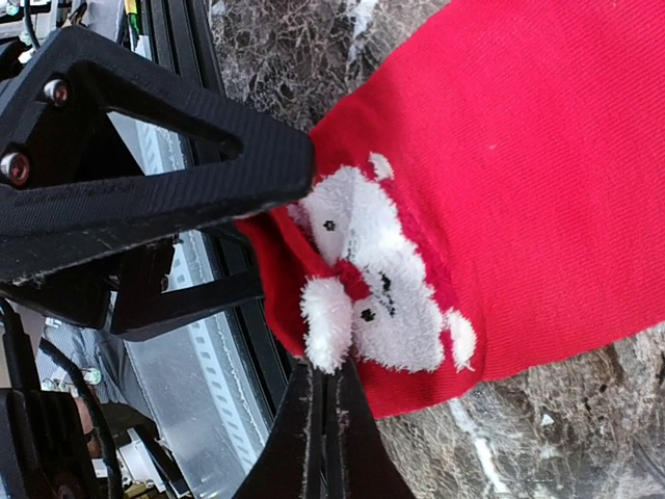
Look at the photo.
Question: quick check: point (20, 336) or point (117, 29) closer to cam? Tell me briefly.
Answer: Closer: point (20, 336)

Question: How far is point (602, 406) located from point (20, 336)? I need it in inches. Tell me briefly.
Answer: Looks like 6.3 inches.

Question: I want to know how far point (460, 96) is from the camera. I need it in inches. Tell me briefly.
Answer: Around 2.7 inches.

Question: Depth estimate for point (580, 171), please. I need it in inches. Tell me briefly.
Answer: Around 2.2 inches.

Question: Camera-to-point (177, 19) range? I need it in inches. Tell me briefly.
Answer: 6.7 inches.

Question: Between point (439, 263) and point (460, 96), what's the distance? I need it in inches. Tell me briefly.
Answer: About 1.5 inches apart.

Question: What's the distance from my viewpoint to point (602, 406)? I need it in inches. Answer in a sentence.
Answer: Its depth is about 2.5 inches.

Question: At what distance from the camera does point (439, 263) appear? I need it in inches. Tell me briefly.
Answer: Roughly 3.2 inches from the viewpoint.

